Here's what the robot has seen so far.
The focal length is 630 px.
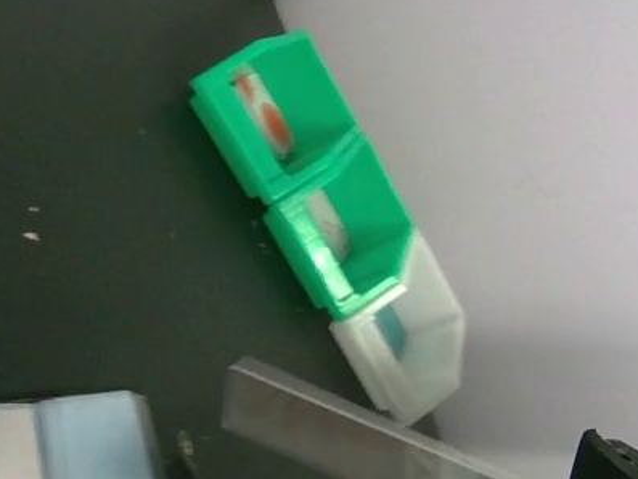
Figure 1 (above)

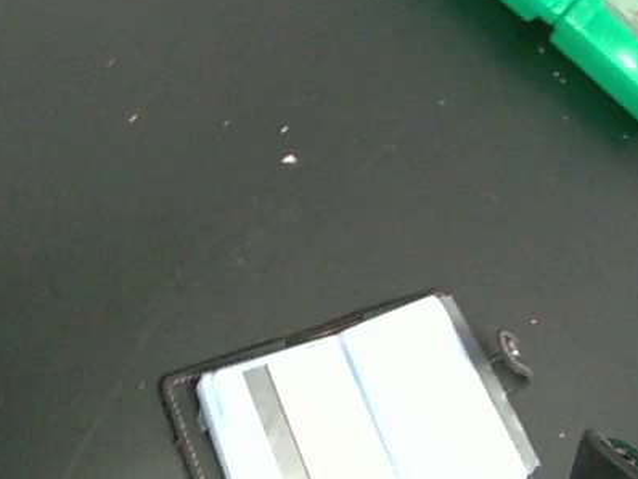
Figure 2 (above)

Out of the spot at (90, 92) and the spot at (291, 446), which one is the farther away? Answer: the spot at (90, 92)
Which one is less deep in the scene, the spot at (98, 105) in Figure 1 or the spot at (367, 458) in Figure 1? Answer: the spot at (367, 458) in Figure 1
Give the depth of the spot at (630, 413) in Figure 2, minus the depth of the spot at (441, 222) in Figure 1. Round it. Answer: -18 inches
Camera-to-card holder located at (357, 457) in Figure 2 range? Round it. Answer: 10 inches
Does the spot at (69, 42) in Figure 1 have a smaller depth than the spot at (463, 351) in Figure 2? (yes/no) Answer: no
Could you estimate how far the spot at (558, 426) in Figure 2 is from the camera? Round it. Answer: 13 inches
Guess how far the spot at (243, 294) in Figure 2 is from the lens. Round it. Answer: 11 inches
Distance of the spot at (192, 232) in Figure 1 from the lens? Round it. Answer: 18 inches
